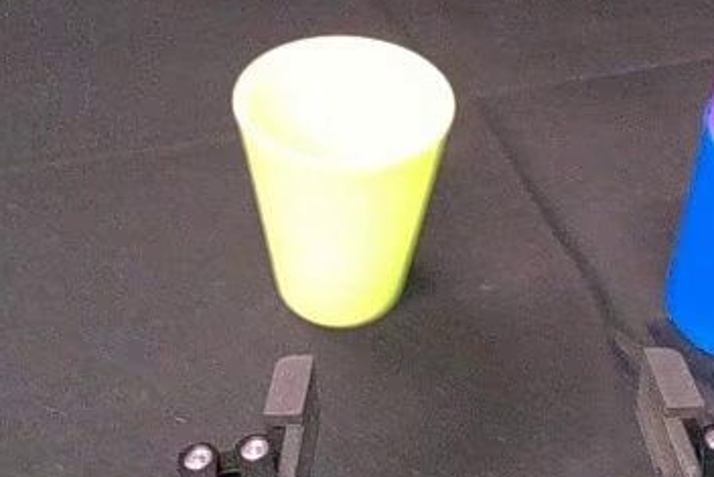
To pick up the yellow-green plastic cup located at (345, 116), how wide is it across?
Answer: Width-wise, the yellow-green plastic cup located at (345, 116) comes in at 5.7 cm.
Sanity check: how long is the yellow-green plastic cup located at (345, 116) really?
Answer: A ruler laid along the yellow-green plastic cup located at (345, 116) would read about 9.2 cm.
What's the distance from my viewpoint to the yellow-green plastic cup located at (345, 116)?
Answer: The yellow-green plastic cup located at (345, 116) appears at a camera distance of 26.6 cm.
